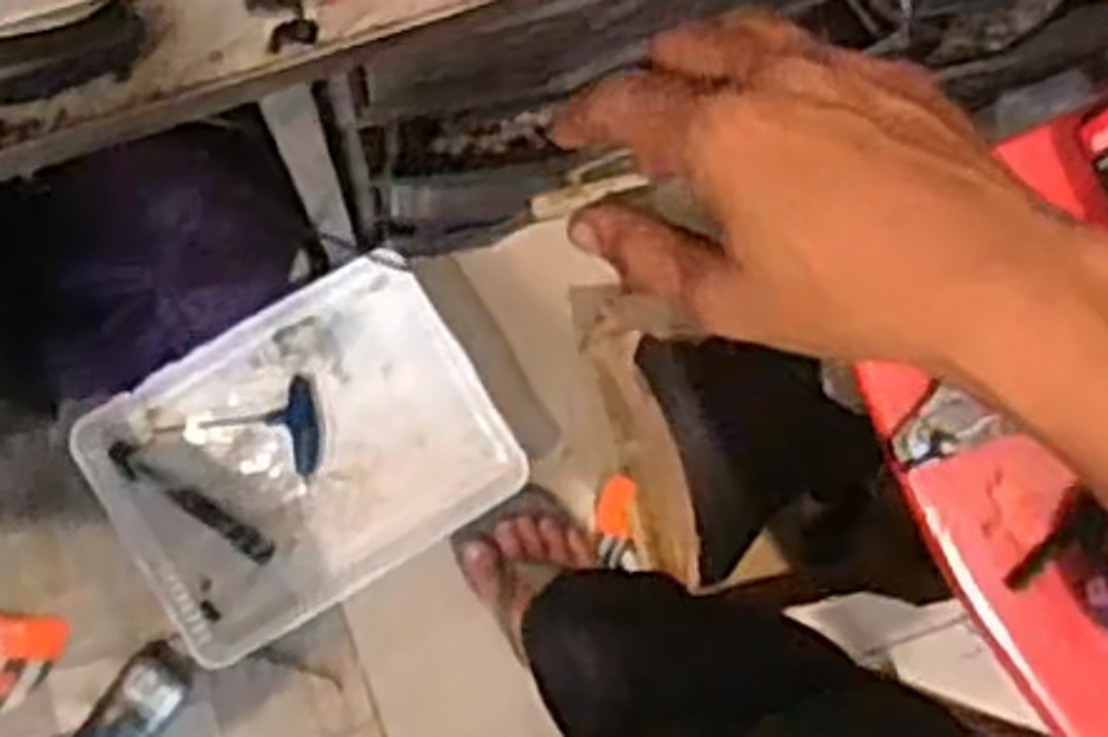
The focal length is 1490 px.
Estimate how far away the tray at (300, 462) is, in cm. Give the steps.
Endpoints: (140, 569), (509, 349)
True size ≈ 38.3 cm
Size in pixels = sqrt((509 - 140)^2 + (569 - 349)^2) = 430 px
Depth = focal length * true size / size in pixels = 1490 * 38.3 / 430 = 132.7 cm
